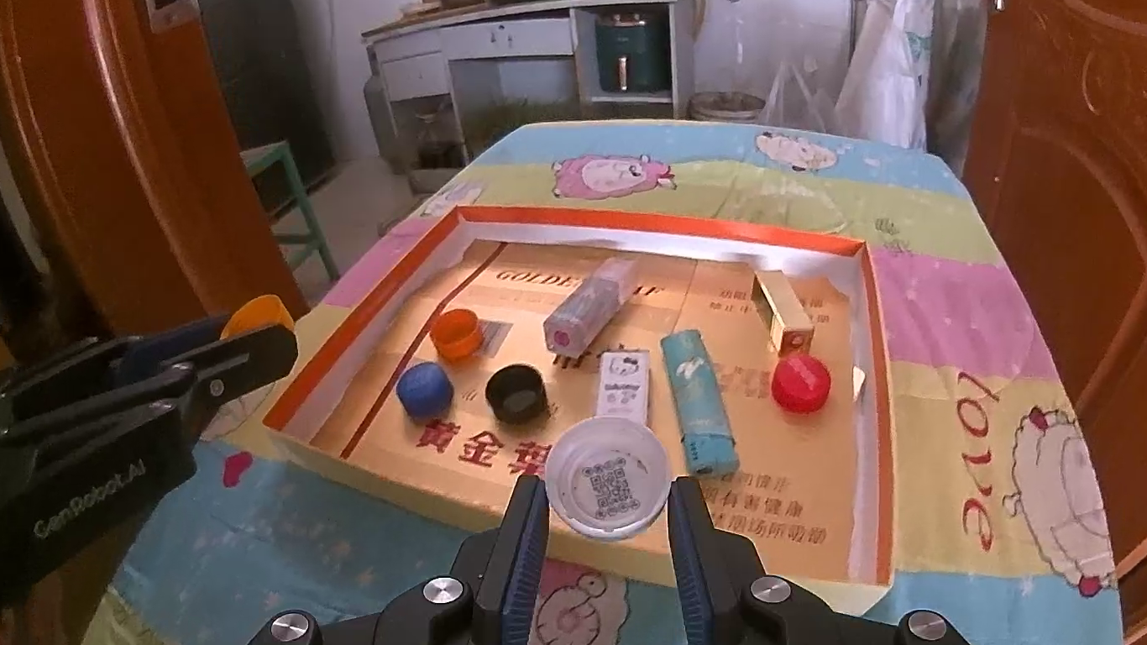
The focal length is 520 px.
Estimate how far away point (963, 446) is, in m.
0.219
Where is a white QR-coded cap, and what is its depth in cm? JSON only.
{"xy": [607, 477], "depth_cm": 12.1}
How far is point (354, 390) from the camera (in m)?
0.281
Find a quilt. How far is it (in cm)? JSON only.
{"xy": [983, 479], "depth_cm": 20.3}
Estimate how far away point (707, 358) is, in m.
0.257
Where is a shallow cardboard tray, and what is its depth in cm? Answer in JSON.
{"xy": [870, 370], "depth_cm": 24.1}
